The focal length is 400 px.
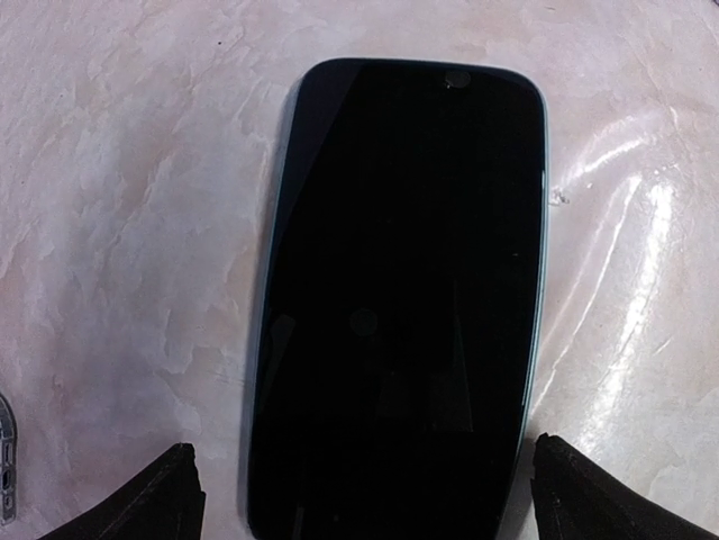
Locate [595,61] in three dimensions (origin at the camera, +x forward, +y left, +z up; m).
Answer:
(0.105, -0.080, 0.071)

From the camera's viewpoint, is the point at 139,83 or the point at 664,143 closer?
the point at 664,143

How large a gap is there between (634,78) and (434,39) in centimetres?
7.2

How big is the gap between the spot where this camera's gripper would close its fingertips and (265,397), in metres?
0.03

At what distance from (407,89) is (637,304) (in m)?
0.09

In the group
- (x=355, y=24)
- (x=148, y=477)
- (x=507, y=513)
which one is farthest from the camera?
(x=355, y=24)

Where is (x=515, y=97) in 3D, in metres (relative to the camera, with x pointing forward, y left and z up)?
(0.099, -0.043, 0.049)

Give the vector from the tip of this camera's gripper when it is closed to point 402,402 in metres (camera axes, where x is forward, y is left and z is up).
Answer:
(0.002, -0.009, 0.018)

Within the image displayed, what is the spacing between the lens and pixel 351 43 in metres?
0.12

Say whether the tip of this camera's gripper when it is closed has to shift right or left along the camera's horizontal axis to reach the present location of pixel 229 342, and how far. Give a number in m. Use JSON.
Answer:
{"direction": "left", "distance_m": 0.039}

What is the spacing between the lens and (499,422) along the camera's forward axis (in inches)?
3.65

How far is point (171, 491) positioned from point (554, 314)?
0.11 meters

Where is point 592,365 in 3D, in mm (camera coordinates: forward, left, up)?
(96, -65, -26)

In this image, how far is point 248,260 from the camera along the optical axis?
0.11 meters

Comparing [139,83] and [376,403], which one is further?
[139,83]

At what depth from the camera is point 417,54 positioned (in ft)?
0.37

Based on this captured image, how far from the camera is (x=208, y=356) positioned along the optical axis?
110mm

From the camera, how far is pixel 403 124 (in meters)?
0.10

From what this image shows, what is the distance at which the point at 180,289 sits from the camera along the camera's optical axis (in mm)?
113

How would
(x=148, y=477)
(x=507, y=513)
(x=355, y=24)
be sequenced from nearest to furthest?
(x=148, y=477)
(x=507, y=513)
(x=355, y=24)

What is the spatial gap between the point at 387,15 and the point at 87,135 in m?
0.12

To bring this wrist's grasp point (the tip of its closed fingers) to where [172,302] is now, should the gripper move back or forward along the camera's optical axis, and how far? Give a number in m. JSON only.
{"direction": "forward", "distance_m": 0.019}

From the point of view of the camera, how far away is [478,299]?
9.6 centimetres

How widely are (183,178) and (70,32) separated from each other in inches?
5.17

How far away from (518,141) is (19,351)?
19.9 cm

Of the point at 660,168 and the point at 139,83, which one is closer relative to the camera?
the point at 660,168

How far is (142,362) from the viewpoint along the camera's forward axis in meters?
0.11
